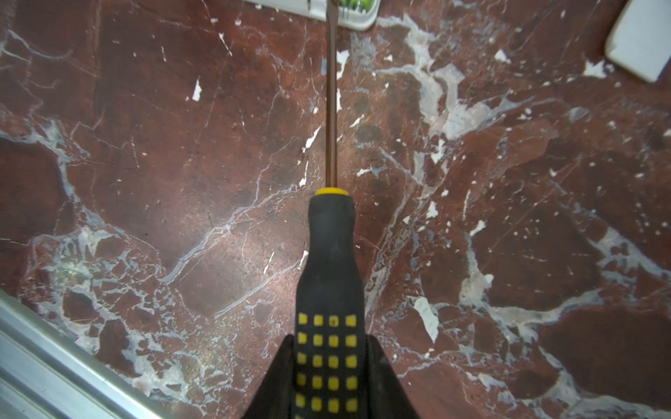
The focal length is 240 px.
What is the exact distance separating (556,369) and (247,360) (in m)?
0.191

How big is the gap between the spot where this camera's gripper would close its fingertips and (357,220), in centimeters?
6.9

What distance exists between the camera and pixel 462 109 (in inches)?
5.28

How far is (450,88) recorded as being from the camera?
0.438 ft

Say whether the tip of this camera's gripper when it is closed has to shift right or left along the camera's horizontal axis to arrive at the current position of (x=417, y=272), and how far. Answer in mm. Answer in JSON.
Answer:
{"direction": "right", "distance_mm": 56}

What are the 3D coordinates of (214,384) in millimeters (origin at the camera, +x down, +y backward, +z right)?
(108, -157, -75)

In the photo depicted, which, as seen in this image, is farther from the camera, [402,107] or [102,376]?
[102,376]

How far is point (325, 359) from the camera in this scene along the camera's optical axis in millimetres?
65

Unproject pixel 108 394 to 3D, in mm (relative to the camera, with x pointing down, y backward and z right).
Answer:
(118, -162, -150)

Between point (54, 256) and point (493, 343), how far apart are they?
287mm

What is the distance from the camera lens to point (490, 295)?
141 mm

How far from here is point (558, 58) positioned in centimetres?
12.9

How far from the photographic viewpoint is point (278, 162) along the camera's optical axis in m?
0.143

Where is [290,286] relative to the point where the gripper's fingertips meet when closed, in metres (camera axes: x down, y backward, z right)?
(-0.006, -0.054, -0.021)

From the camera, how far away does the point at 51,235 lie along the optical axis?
0.513 ft

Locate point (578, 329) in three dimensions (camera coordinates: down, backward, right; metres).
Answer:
(0.065, -0.140, 0.149)

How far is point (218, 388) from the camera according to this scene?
157mm

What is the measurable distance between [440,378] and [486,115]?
0.150m

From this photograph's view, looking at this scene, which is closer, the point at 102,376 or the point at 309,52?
the point at 309,52

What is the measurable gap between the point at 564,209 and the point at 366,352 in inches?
5.74

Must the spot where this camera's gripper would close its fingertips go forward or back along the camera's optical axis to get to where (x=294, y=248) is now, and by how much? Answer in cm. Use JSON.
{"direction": "forward", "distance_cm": 5.2}

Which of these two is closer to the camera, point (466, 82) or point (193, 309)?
point (466, 82)

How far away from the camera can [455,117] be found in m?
0.135

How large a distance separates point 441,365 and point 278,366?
0.416 feet

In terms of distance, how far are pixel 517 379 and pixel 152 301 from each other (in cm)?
23.5
